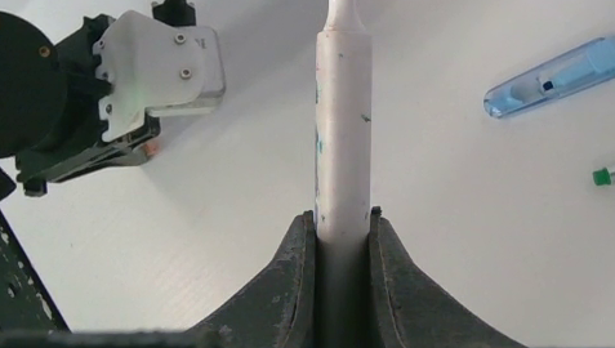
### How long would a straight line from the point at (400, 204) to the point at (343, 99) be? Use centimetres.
24.9 cm

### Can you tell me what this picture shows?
A dark gripper holds a white, pen-like object upright over a pale surface, with a black and grey mechanical device at the left and a translucent blue object and a bit of something green at the right.

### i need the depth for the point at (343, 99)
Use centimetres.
11.7 cm

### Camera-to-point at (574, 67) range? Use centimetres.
33.1 cm

